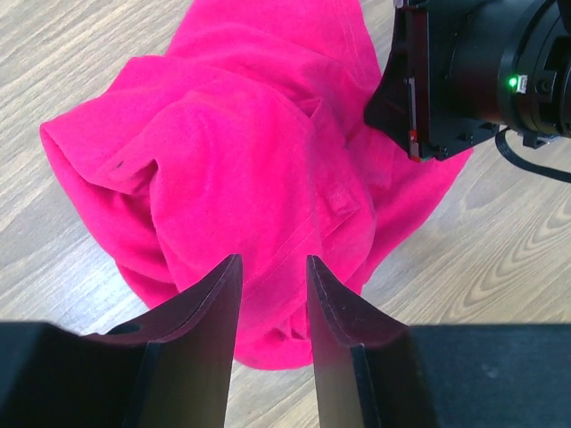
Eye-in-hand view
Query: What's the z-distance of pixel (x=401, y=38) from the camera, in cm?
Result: I'd estimate 19.3 centimeters.
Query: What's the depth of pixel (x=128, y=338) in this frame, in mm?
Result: It's about 62 millimeters away.
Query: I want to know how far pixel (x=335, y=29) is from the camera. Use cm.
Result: The camera is 27.9 centimeters from pixel (x=335, y=29).
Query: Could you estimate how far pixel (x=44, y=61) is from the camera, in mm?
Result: It's 252 millimeters away.
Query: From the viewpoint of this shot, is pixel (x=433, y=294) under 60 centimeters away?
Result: Yes
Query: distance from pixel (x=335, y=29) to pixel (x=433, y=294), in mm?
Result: It comes to 240 millimeters.
